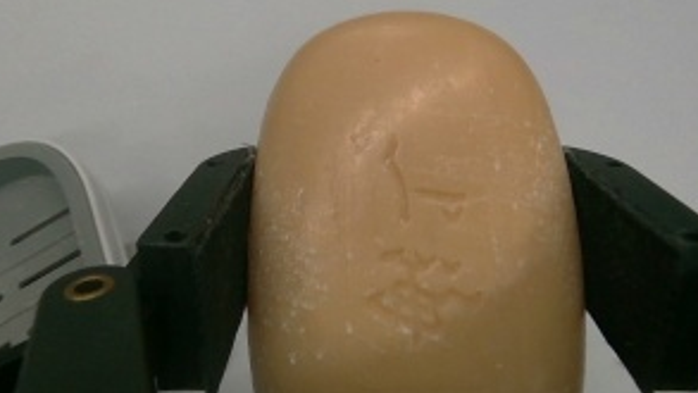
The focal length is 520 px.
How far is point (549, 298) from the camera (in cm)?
7.6
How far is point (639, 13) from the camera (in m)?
0.281
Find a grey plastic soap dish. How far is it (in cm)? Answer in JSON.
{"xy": [5, 225], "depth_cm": 17.3}
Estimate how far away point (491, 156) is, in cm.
8.0
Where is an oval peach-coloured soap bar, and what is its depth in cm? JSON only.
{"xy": [418, 322], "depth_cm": 7.1}
